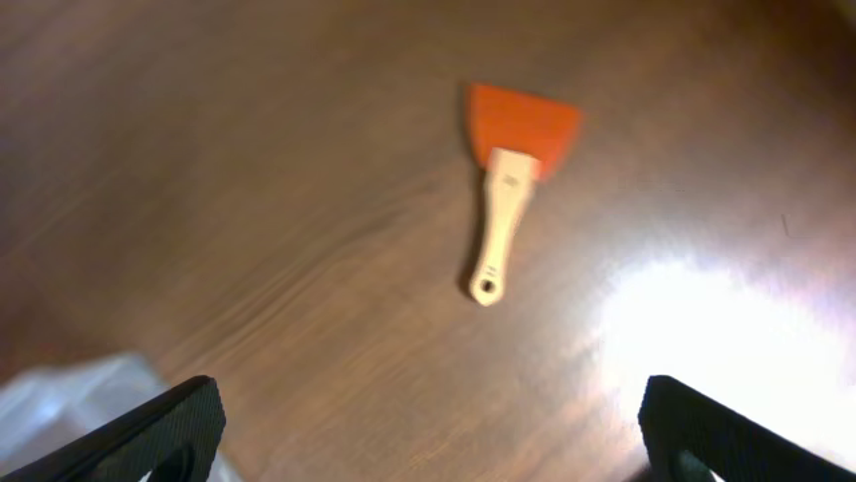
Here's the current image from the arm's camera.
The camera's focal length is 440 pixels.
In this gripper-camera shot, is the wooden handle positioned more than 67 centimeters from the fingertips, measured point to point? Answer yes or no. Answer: no
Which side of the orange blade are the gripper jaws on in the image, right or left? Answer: left
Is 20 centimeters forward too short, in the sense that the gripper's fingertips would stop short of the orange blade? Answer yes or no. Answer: yes
